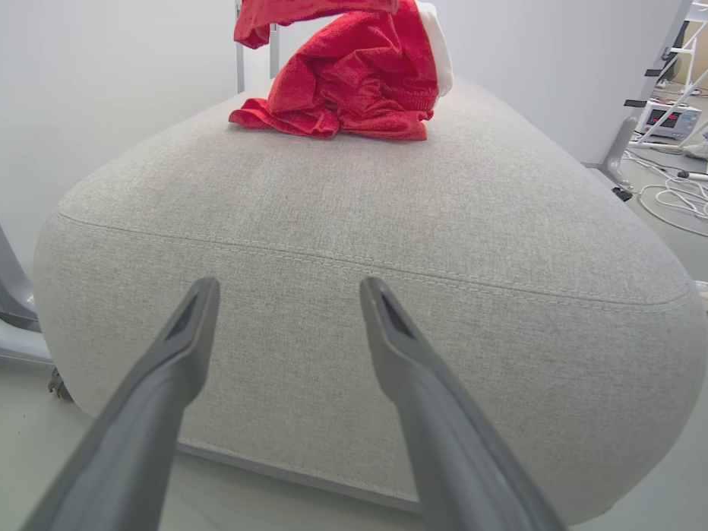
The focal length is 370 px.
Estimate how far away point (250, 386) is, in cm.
29.0
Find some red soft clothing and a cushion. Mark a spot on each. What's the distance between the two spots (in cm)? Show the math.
Red soft clothing: at (356, 84), depth ≈ 34.6 cm
Cushion: at (545, 291), depth ≈ 23.3 cm
Offset in the image plane ≈ 21.1 cm
Depth offset = 34.6 − 23.3 = 11.3 cm
Straight-line distance = √(offset in the image plane² + depth offset²) = √(21.1² + 11.3²) = 23.9 cm
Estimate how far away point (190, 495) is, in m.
0.433
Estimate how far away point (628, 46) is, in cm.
106.3
